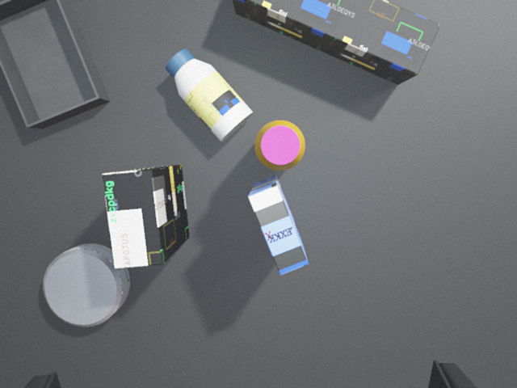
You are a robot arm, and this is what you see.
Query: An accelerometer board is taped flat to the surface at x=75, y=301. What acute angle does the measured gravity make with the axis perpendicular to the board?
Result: 0 deg.
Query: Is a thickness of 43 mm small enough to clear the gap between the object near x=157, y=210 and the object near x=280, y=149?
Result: Yep.
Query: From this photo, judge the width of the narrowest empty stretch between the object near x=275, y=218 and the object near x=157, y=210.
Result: 78 mm.
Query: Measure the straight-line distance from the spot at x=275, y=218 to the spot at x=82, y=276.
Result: 239 mm.
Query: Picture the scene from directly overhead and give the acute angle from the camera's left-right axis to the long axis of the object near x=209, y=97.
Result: 48 deg.
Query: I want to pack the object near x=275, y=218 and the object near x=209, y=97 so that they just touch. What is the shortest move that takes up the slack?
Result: 56 mm.
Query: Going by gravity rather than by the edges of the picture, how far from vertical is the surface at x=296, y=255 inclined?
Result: 90 deg.
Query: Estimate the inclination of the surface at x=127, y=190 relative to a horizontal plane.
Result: 0 deg.
